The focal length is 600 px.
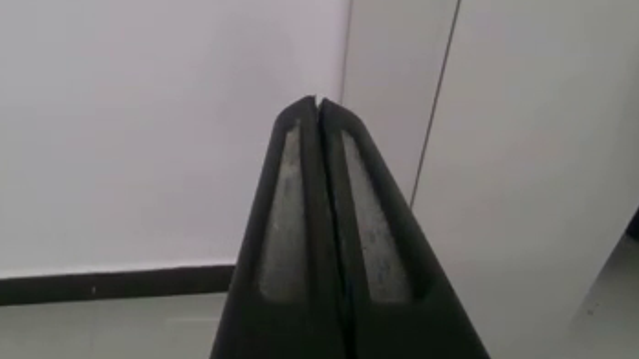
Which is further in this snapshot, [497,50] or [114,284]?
[114,284]

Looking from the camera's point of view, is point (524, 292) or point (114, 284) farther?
point (114, 284)

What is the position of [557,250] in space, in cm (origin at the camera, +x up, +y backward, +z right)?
(-7.2, -64.5, 24.3)

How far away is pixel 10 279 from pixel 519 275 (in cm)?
71.3

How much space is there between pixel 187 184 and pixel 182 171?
25mm

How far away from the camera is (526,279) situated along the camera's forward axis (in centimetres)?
67.6

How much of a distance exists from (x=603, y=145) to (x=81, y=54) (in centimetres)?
54.7

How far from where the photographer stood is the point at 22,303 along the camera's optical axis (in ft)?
2.964

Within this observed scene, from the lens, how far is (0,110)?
0.687 m

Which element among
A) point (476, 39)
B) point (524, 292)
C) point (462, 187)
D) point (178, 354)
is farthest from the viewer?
point (178, 354)

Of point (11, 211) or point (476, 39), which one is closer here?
point (476, 39)

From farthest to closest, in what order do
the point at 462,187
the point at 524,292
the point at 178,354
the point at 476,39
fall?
the point at 178,354
the point at 524,292
the point at 462,187
the point at 476,39

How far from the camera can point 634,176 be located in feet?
1.903

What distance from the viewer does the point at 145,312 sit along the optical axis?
0.939m

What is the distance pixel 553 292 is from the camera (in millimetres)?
708

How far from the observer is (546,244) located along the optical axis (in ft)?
2.074

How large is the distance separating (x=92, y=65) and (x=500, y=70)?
0.460 meters

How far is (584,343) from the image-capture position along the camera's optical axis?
0.885 m

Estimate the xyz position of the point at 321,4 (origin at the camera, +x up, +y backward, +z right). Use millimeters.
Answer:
(202, -679, -1)

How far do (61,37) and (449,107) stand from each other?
1.450 ft

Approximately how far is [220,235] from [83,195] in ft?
0.693

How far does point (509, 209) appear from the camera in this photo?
576 millimetres

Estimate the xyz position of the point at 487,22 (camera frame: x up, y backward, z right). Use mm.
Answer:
(110, -421, 115)
